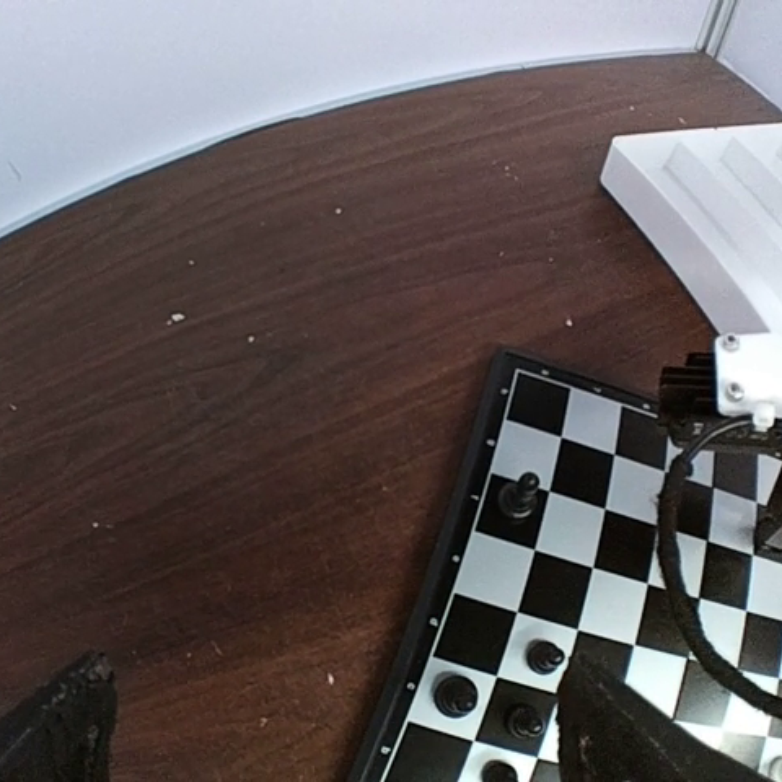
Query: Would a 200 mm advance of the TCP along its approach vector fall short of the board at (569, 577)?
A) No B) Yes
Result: A)
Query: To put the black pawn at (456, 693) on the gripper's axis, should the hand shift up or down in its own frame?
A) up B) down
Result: B)
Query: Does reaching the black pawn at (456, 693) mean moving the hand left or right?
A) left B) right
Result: B)
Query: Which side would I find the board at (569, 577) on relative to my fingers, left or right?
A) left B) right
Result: B)
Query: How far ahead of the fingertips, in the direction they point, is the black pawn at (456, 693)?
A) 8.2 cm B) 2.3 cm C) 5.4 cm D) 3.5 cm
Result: A)
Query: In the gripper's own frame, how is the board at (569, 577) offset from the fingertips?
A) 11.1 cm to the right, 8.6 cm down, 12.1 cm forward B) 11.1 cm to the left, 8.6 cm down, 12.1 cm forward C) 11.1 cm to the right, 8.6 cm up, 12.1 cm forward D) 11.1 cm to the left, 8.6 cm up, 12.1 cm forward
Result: A)
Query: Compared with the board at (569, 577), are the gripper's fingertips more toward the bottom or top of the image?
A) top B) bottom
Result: B)
